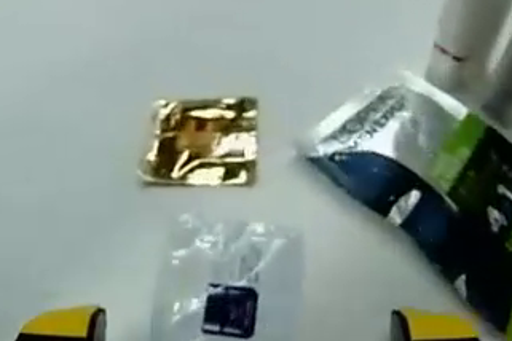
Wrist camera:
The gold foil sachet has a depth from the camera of 19.2 cm.
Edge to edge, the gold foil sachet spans 6.0 cm.
